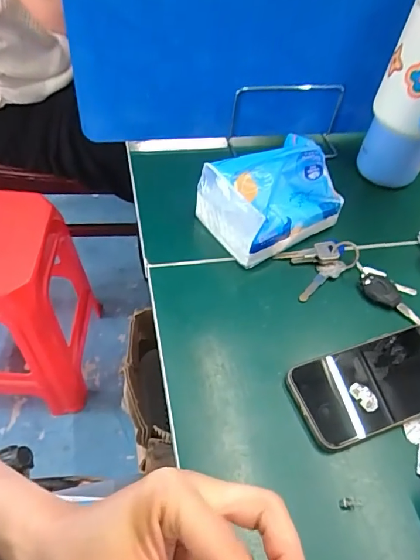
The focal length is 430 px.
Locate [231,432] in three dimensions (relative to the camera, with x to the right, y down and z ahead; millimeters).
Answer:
(18, 127, 353)

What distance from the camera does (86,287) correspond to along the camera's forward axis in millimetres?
1146

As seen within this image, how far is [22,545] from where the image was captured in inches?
8.22

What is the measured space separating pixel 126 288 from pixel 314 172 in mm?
1010

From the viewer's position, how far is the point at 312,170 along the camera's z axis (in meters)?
0.469

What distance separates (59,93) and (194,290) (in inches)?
25.88

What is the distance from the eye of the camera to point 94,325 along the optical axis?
49.42 inches

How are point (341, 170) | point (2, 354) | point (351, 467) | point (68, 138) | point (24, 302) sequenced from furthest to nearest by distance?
1. point (2, 354)
2. point (68, 138)
3. point (24, 302)
4. point (341, 170)
5. point (351, 467)

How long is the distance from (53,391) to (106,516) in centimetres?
91.6

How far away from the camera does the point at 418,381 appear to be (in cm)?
39.3

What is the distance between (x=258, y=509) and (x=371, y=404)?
0.686 ft

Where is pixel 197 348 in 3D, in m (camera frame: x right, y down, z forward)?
(-0.011, 0.065, 0.407)

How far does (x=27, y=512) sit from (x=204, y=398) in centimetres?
17.3

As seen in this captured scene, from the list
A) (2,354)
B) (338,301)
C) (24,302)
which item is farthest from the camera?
(2,354)

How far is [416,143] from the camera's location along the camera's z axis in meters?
0.523

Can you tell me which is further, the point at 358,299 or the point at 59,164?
the point at 59,164

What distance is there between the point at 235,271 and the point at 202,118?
249 millimetres

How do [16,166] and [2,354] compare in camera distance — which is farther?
[2,354]

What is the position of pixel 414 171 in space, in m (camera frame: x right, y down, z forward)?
(0.269, -0.142, 0.575)

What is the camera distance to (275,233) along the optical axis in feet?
1.477

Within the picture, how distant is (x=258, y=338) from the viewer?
41.2 cm

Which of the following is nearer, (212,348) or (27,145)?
(212,348)

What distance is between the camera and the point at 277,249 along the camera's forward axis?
47.2 cm
